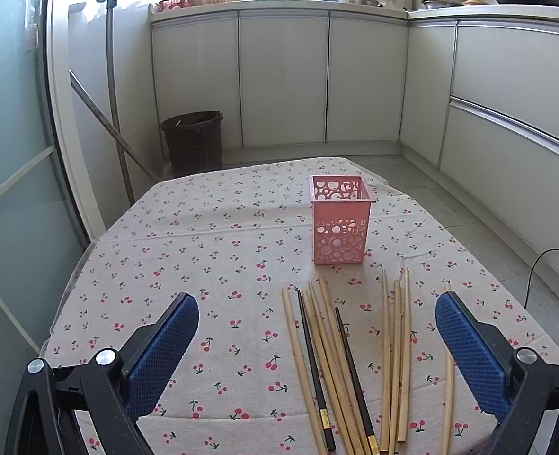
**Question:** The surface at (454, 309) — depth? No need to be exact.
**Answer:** The surface at (454, 309) is at a depth of 9cm.

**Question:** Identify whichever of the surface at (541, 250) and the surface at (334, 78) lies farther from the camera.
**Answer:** As for the surface at (541, 250) and the surface at (334, 78), the farther away is the surface at (334, 78).

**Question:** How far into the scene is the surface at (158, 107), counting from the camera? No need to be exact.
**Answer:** Along the camera's viewing axis, the surface at (158, 107) is 120cm out.

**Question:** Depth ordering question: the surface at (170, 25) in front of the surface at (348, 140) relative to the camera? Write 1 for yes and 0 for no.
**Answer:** 1

